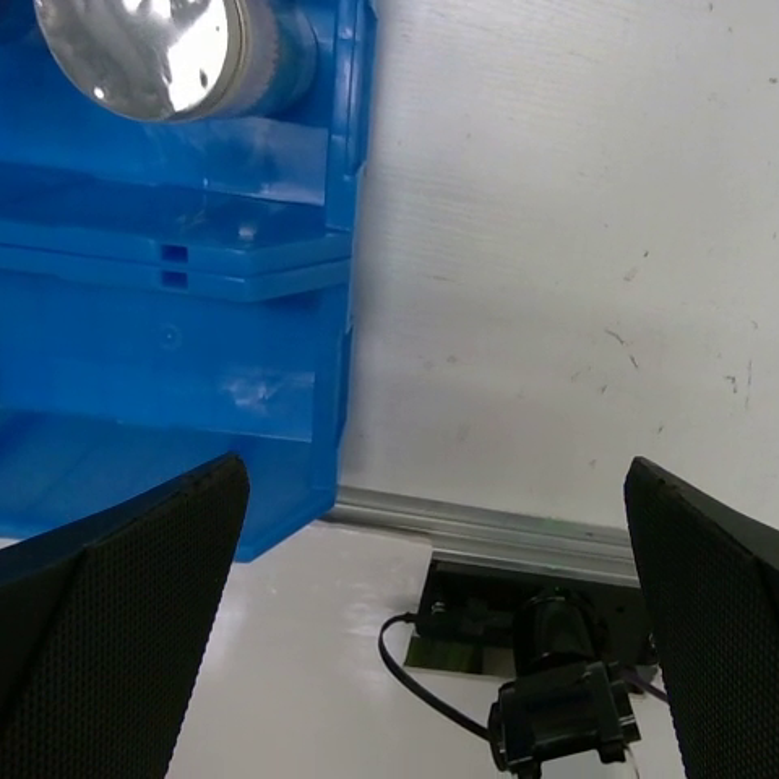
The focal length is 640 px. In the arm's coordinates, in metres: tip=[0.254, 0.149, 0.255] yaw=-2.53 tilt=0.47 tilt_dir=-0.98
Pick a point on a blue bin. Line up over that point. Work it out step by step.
Blue bin: at (145, 276)
Spot straight below the gripper: (446, 260)
Error right in the picture ≈ -0.123 m
Error up in the picture ≈ 0.016 m, ignoring height (the point only appears below the landing spot because of the viewpoint)
Picture right, in the arm's axes = (cos(yaw), sin(yaw)) = (cos(-2.53), sin(-2.53)) = (-0.819, -0.574)
Picture up, in the arm's axes = (-sin(yaw), cos(yaw)) = (0.574, -0.819)
Move = error right * picture right + error up * picture up = -0.123 * (-0.819, -0.574) + 0.016 * (0.574, -0.819) = (0.110, 0.057) m
Goal = tip + move = (0.254, 0.149) + (0.110, 0.057) = (0.364, 0.206) m
Length of the move = sqrt(0.110^2 + 0.057^2) = 0.124 m
Lined up before the move (within 0.02 m)? 0.124 >= 0.02, so no
